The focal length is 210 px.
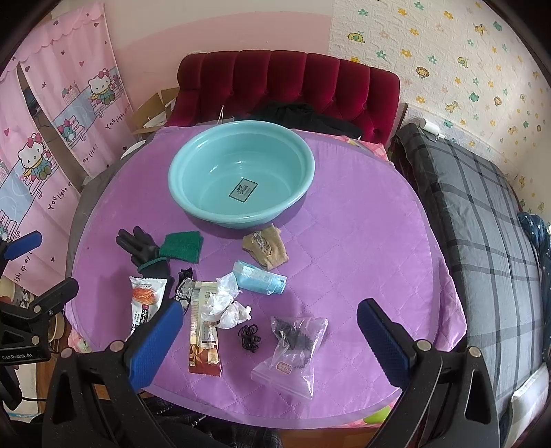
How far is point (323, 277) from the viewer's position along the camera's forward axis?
352 millimetres

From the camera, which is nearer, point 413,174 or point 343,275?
point 343,275

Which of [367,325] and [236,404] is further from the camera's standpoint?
[236,404]

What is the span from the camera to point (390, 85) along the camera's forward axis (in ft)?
2.495

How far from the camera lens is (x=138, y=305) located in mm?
302

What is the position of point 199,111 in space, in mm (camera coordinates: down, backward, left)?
(-733, -1003, 412)

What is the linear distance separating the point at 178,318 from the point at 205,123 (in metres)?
1.174

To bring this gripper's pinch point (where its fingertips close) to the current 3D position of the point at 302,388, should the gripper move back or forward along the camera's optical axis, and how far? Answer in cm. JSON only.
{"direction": "forward", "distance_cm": 10.8}

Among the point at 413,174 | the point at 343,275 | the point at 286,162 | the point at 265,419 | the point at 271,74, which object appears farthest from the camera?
the point at 413,174

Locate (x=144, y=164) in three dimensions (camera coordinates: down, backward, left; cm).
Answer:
(-20.8, -48.6, 35.3)

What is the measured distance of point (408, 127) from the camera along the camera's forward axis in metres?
0.987

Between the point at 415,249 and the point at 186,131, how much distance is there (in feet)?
2.253

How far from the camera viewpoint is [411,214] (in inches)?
16.09

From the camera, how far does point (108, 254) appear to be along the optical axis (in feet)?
1.201

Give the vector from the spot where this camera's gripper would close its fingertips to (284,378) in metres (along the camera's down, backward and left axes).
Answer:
(0.157, -0.120, -0.018)

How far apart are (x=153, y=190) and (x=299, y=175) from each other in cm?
34.5

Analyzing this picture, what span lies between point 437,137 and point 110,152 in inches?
85.04

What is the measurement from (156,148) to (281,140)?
1.222 ft

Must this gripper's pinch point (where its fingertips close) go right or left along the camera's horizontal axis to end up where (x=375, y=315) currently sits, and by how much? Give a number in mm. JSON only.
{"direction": "right", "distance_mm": 50}

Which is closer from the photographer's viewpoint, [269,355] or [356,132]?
[269,355]

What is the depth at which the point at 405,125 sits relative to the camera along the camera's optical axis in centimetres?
101.2

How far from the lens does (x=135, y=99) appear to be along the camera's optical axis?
1.094 meters

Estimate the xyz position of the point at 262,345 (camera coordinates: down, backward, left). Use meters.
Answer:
(0.167, -0.305, 0.015)

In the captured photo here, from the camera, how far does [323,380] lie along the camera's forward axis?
27.2cm

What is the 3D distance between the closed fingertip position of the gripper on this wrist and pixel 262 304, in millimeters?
219

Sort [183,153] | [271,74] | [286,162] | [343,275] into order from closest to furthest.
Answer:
1. [343,275]
2. [183,153]
3. [286,162]
4. [271,74]

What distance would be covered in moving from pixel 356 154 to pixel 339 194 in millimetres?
169
